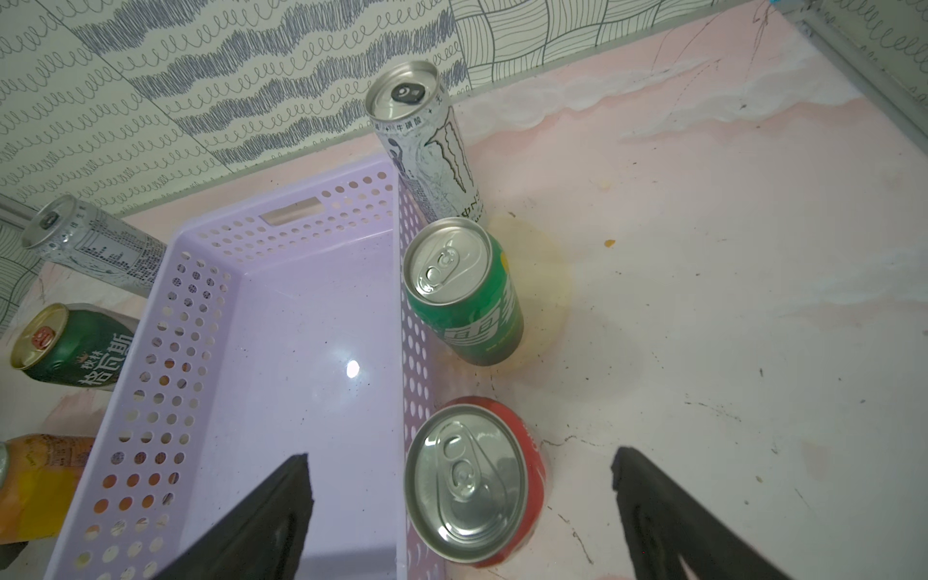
fingertip advance needed to reach the red can seen at x=471, y=482 (millimetres) = 25
claw alignment to the red can seen at x=471, y=482 (millimetres; use signs: + is right and down) = 4, 42
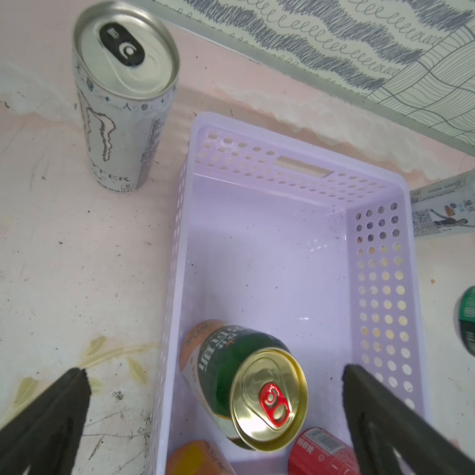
fingertip advance needed to reach the dark green-white can seen at x=250, y=382 (millimetres) = 43
claw alignment to the dark green-white can seen at x=250, y=382 (millimetres; count right and down as positive) = 22, 61
